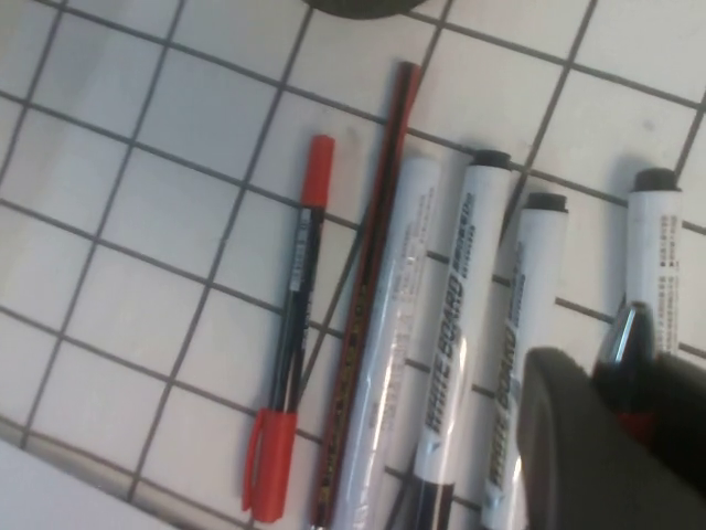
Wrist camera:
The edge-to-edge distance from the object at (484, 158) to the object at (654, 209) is 1.7 inches.
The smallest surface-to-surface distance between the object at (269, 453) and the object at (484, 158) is 1.9 inches.
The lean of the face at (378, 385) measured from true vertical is 86°.
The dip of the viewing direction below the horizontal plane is 82°.
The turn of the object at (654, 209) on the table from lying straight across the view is 89°.
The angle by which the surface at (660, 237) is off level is 5°.
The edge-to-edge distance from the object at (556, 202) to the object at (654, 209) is 0.8 inches.
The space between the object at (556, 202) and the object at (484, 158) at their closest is 0.5 inches.
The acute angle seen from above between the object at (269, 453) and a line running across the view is 81°.
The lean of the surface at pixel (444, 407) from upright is 72°.
